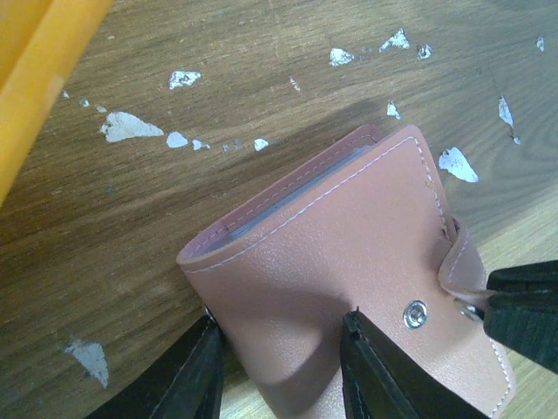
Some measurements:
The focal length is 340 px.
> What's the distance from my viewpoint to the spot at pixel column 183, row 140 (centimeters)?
Around 9.0 centimeters.
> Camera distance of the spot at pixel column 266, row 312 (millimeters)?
That's 82 millimeters.
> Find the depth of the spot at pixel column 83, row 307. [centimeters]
It's about 8.4 centimeters away.
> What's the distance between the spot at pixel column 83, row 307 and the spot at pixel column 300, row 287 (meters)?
About 0.054 meters, straight-line.
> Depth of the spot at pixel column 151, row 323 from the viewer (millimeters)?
That's 91 millimeters.
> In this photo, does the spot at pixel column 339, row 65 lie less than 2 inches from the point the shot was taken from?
no
